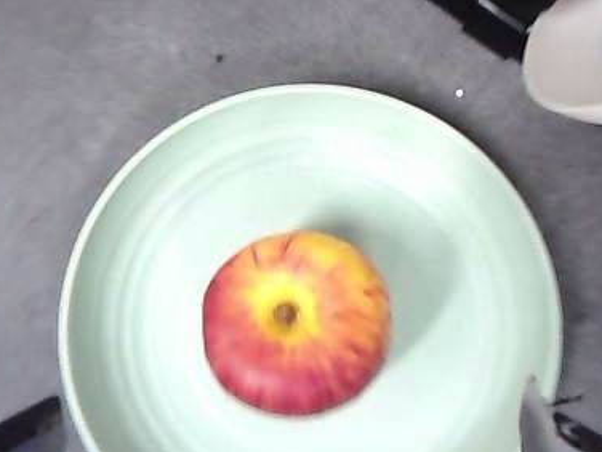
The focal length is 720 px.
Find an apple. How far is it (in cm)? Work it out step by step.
Position in the image: (298, 303)
Edges: (204, 322), (389, 322)
Size in the image = 389 − 204 = 185 px
True size ≈ 6.5 cm
Depth = focal length × true size / size in the image = 720 × 6.5 / 185 = 25.3 cm
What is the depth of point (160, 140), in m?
0.29
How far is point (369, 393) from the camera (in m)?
0.31
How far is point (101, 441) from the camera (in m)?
0.29
